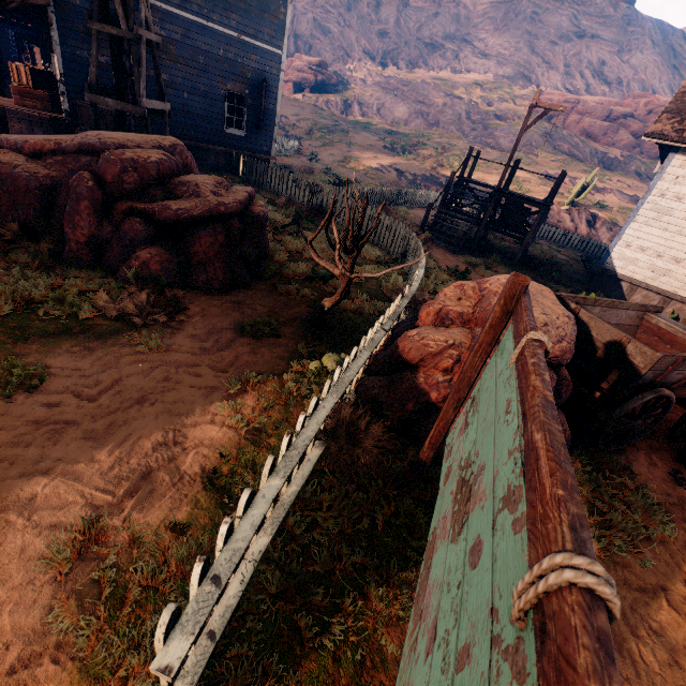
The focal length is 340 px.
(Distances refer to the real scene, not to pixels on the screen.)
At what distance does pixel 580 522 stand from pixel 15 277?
674 centimetres

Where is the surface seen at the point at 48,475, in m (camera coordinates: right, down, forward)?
(-2.47, 1.11, 2.88)

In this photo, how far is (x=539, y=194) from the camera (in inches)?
1048

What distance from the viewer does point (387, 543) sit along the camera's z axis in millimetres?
3027

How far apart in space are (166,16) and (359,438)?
16.4 metres

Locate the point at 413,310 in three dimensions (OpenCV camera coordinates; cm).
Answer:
(148, -69, 724)

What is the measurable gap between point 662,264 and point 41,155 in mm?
16733

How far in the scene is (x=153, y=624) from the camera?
2211 millimetres

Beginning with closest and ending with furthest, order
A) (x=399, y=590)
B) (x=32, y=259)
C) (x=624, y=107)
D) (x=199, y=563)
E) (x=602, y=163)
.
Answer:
(x=199, y=563)
(x=399, y=590)
(x=32, y=259)
(x=602, y=163)
(x=624, y=107)

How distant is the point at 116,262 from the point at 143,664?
5.57 metres

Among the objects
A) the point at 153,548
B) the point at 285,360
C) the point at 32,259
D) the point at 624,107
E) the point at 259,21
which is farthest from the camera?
the point at 624,107

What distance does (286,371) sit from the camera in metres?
4.77

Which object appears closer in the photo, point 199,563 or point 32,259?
point 199,563

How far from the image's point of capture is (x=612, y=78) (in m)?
53.1

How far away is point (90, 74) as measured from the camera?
326 inches

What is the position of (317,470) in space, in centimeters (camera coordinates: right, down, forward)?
(-26, 131, 353)

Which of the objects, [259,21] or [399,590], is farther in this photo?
[259,21]

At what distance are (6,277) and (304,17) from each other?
74184 millimetres

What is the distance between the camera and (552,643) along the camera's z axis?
2.20 feet

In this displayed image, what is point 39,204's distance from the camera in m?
5.52

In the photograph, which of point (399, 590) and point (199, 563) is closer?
point (199, 563)

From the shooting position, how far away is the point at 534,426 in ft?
3.95

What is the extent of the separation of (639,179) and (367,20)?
171 feet
